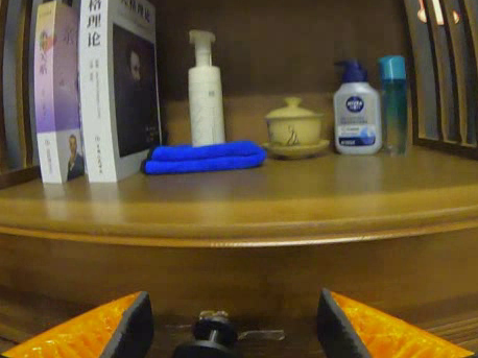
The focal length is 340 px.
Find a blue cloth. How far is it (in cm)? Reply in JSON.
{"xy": [231, 156], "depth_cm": 38.3}
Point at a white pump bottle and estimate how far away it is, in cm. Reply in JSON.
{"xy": [204, 74], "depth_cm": 42.9}
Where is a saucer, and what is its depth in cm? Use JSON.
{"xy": [291, 152], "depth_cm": 42.0}
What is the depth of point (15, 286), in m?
0.20
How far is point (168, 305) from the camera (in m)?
0.19
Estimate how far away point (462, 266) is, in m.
0.17
